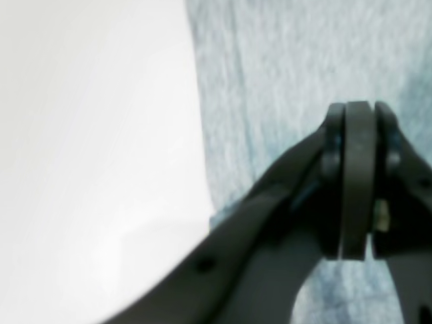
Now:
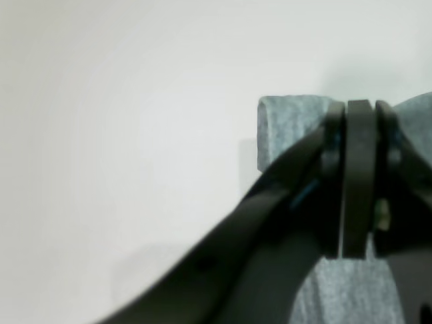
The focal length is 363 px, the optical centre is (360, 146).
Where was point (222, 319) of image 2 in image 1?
on the gripper
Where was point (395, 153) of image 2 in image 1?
on the gripper
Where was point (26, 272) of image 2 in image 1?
out of view
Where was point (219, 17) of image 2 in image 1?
out of view
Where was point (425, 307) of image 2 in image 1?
on the gripper
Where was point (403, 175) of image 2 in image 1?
on the gripper
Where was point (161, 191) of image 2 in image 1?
out of view
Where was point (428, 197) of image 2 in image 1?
on the gripper
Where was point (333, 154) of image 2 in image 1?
on the gripper
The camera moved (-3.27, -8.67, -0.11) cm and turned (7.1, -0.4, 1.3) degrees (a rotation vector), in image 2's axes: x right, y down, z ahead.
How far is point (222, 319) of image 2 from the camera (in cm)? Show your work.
Same point in image 1: it moves with the camera, so can't triangulate
Depth by eye ≈ 5.5 cm
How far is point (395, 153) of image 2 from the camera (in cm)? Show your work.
Same point in image 1: it moves with the camera, so can't triangulate
Depth by eye ≈ 9.6 cm
